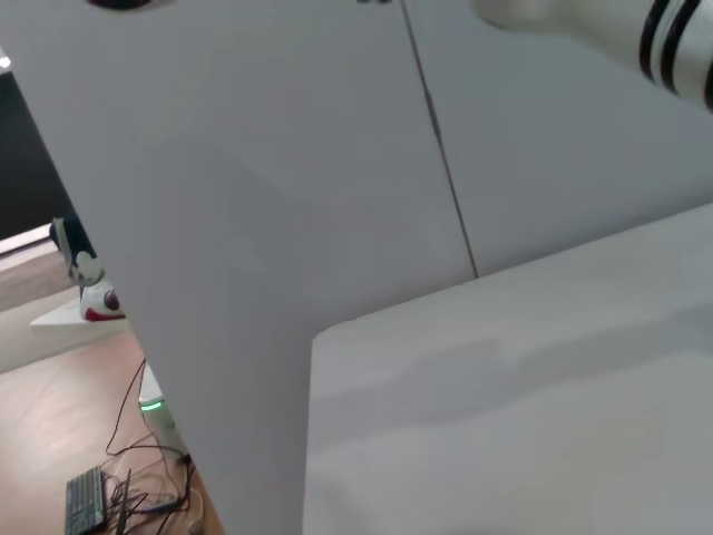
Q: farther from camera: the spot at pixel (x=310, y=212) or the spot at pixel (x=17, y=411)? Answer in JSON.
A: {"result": "spot at pixel (x=17, y=411)"}
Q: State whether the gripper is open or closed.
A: Can't tell; no jaws clearly visible.
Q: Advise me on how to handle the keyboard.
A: Grip it by its edges and keep it clear of the tangled cables so that nothing snags.
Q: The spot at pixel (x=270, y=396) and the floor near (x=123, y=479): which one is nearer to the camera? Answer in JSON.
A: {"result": "spot at pixel (x=270, y=396)"}
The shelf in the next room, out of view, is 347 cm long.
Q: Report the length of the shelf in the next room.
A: The shelf in the next room is 347 cm long.
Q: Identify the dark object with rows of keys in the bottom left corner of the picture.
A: It is a computer keyboard.
